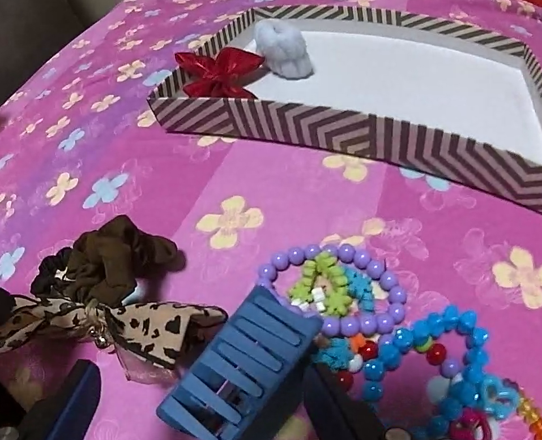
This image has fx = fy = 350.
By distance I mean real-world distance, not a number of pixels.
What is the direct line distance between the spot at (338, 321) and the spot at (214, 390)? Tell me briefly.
2.5 in
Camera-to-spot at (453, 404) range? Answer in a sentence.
That's 4.5 in.
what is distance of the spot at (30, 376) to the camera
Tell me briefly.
About 6.5 in from the camera.
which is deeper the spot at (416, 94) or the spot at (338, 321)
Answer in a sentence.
The spot at (416, 94) is further.
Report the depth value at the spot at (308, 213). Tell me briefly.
Maybe 8.2 in.
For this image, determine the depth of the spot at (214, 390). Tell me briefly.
Around 4.2 in.
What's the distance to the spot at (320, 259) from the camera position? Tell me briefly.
Close to 6.7 in.
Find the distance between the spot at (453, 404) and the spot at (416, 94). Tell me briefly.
Close to 9.5 in.
